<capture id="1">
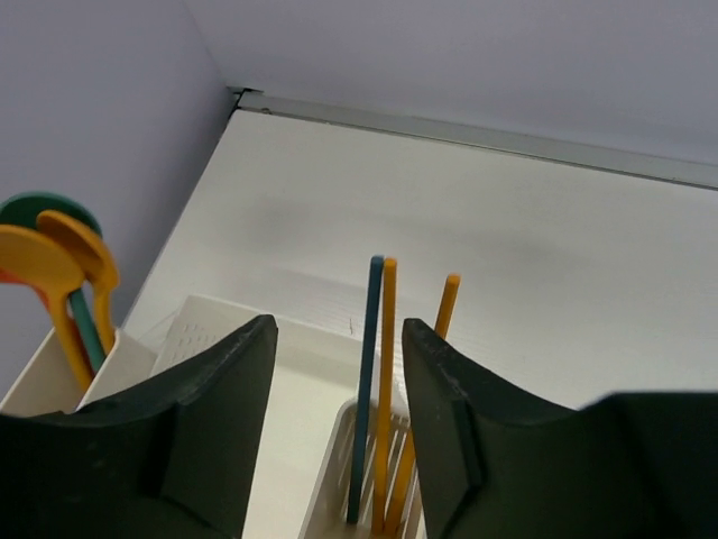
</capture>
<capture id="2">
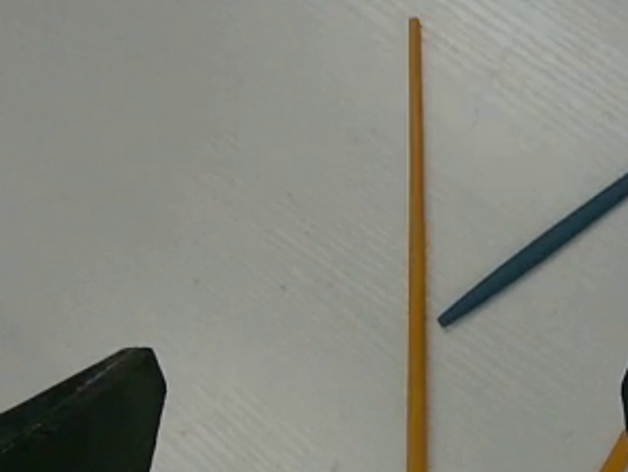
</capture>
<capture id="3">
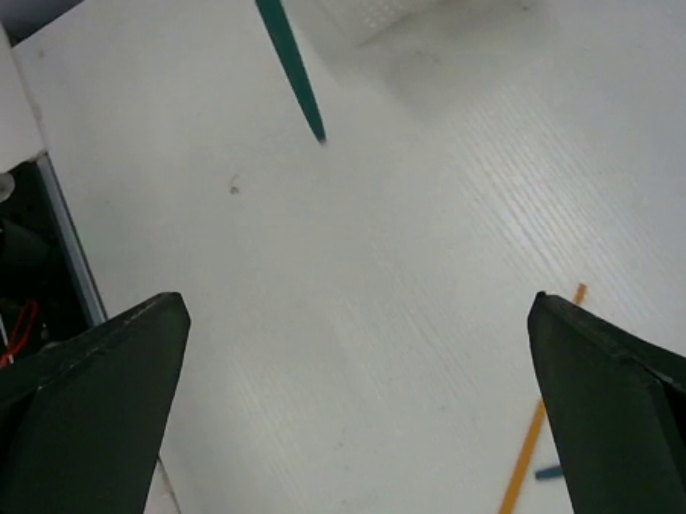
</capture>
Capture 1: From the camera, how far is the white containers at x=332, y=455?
18.6 cm
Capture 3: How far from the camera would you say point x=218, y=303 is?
45.9 cm
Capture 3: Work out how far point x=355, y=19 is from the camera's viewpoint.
46.1 cm
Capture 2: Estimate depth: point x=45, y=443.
10.4 cm
